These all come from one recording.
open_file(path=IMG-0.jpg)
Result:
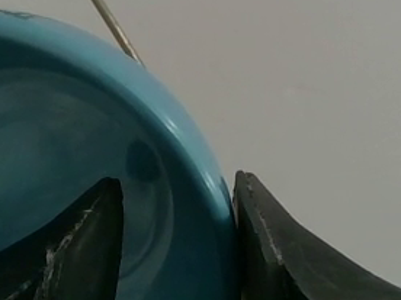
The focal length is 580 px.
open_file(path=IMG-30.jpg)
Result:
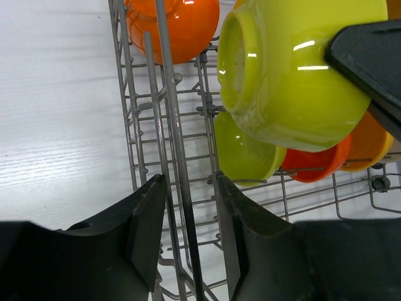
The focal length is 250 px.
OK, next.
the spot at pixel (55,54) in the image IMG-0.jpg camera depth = 4.5 inches
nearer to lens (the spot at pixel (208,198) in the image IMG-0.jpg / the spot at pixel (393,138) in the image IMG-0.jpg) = the spot at pixel (208,198) in the image IMG-0.jpg
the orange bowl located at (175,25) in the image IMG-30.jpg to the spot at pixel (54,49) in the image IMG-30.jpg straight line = 6.7 inches
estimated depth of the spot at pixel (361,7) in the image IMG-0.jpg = 13.7 inches
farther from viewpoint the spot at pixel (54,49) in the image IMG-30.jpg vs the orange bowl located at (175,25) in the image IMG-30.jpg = the spot at pixel (54,49) in the image IMG-30.jpg
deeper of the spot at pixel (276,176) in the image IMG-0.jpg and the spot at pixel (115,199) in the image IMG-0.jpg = the spot at pixel (276,176) in the image IMG-0.jpg
